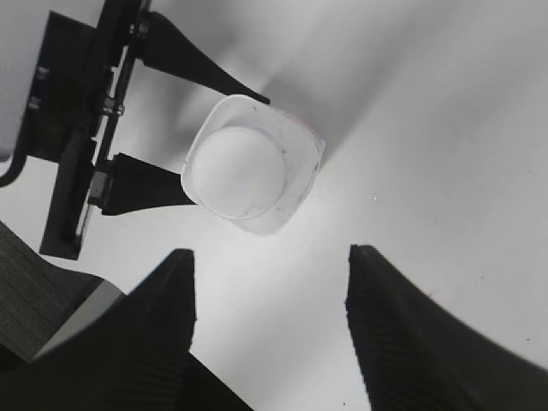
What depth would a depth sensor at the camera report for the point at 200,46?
295 mm
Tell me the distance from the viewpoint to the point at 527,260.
277 mm
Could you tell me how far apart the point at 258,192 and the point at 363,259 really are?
72 mm
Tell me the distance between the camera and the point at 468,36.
266 mm
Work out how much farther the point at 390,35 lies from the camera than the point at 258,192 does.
104 mm
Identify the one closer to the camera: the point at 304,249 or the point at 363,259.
The point at 363,259
